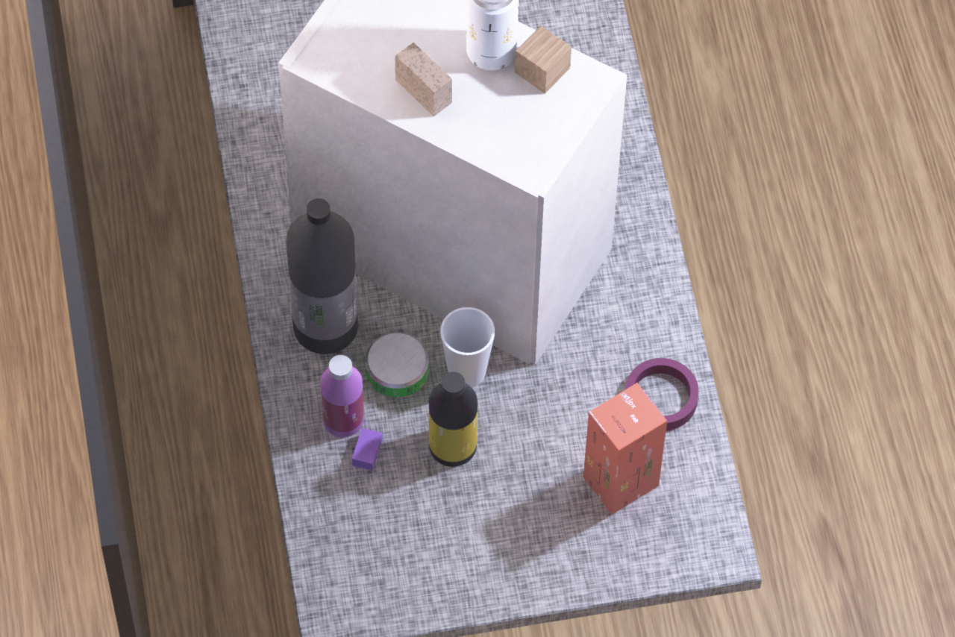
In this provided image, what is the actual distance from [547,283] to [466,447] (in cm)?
24.3

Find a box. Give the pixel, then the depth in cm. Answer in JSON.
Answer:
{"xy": [624, 448], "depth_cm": 431.7}

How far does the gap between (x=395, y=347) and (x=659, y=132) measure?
138.5cm

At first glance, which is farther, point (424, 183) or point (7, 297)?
point (7, 297)

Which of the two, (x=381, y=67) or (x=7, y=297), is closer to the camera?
(x=381, y=67)

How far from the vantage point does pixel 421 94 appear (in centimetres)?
423.8

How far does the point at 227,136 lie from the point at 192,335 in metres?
0.927

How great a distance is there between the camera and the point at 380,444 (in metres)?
4.520

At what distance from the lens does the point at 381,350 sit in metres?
4.550

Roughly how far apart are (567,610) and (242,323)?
137.6 cm

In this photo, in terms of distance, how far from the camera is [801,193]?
227.02 inches

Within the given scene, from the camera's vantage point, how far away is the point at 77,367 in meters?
4.088

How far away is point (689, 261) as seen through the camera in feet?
18.703

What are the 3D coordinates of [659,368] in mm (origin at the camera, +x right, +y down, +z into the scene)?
(244, 67, 4565)

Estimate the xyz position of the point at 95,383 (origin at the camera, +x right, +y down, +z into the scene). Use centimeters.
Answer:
(-45.7, 7.7, 407.8)

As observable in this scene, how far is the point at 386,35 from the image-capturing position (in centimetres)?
430.9

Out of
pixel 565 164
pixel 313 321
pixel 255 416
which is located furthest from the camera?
pixel 255 416

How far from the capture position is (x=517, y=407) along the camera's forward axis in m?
4.550
